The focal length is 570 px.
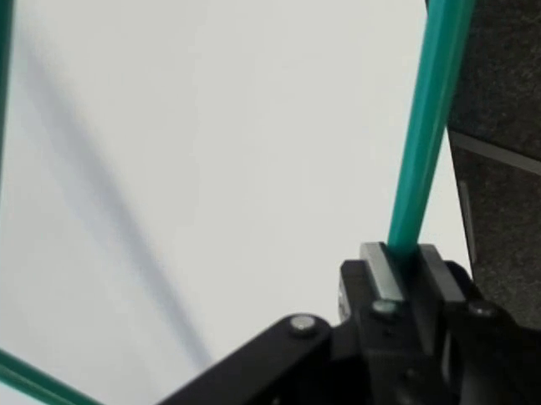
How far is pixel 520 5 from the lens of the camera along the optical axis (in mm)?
1015

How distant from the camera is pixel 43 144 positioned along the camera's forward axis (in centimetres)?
27.2

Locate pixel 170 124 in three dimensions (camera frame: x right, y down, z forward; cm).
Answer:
(-4.7, -3.7, 27.3)

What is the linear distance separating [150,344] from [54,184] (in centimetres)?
10.8

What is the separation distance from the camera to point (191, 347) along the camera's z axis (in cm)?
33.2

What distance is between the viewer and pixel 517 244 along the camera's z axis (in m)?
1.244

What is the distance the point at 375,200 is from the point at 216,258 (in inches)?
3.53

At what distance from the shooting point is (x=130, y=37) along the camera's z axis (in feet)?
0.835

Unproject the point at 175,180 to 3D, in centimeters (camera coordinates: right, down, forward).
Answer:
(-4.7, -1.1, 28.5)

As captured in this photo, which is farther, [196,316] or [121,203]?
[196,316]

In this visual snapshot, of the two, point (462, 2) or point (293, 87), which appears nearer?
point (462, 2)

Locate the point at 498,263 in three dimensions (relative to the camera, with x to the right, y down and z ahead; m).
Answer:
(0.510, 0.136, 1.262)

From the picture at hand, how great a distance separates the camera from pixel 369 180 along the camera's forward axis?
29.3cm

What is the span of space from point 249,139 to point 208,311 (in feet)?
0.342

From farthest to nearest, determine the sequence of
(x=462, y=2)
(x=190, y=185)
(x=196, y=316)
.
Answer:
(x=196, y=316) > (x=190, y=185) > (x=462, y=2)

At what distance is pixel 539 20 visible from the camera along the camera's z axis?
3.378 feet

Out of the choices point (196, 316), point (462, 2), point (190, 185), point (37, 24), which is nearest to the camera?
point (462, 2)

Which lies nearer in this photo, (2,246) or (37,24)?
(37,24)

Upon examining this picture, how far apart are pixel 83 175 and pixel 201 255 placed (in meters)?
0.072

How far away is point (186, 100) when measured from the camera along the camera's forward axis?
0.269m

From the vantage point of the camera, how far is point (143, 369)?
1.102 feet

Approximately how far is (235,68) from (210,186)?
2.39 inches

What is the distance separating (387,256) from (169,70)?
151 mm
